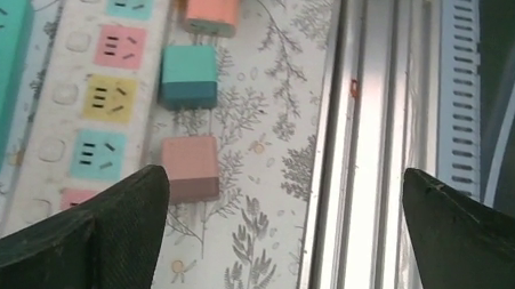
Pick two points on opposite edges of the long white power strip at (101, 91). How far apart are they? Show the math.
True span ~ 7.9 cm
Edges: (46, 76), (152, 105)
Apparent span = sqrt((152 - 46)**2 + (105 - 76)**2) = 110 px
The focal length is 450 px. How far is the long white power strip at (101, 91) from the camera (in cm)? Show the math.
Depth = focal length * true span / apparent span = 450 * 7.9 / 110 = 32.3 cm
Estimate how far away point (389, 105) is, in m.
0.386
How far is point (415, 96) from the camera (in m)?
0.390
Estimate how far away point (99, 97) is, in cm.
32.2
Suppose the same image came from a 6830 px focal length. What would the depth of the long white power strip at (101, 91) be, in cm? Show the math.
Depth = focal length * true span / apparent span = 6830 * 7.9 / 110 = 490.5 cm
